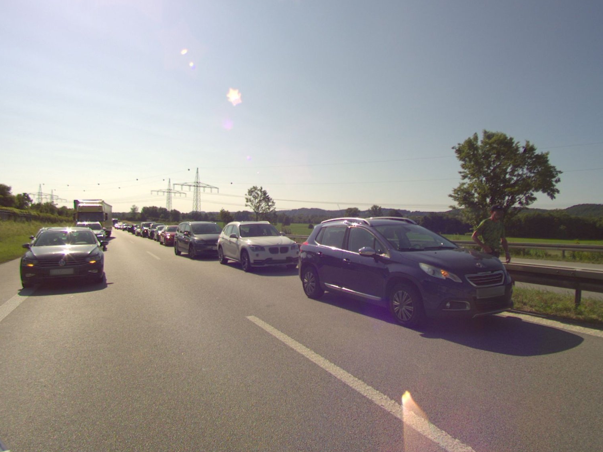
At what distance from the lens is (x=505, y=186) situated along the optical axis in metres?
28.9

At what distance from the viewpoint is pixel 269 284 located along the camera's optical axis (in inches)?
384

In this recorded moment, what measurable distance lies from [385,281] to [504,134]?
82.6 feet

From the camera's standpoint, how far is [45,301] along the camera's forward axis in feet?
25.2

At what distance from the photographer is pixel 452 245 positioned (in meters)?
6.70

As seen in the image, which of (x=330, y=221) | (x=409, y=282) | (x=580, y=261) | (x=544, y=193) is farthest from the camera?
(x=544, y=193)

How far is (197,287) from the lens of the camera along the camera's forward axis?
940cm

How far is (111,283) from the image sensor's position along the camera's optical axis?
1032cm

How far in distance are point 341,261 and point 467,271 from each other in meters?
2.23

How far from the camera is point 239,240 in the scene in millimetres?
13028

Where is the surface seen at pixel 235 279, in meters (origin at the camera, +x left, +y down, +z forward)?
(1.78, 1.40, 10.67)

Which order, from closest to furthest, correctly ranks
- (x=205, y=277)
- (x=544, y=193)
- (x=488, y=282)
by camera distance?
(x=488, y=282) → (x=205, y=277) → (x=544, y=193)

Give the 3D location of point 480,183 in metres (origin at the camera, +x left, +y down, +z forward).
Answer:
(-12.50, -2.94, 28.48)

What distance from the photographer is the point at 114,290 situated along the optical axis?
9.04 meters

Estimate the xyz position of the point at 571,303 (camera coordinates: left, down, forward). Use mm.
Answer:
(-4638, 1294, 7082)

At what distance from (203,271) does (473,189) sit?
69.2ft

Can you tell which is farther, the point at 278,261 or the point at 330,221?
the point at 278,261

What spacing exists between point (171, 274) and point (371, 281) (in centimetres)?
772

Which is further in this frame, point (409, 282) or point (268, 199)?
point (268, 199)

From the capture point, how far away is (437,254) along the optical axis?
5665 mm

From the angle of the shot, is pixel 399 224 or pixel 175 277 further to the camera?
pixel 175 277

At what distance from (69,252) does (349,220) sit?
6.97m

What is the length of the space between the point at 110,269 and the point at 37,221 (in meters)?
58.5
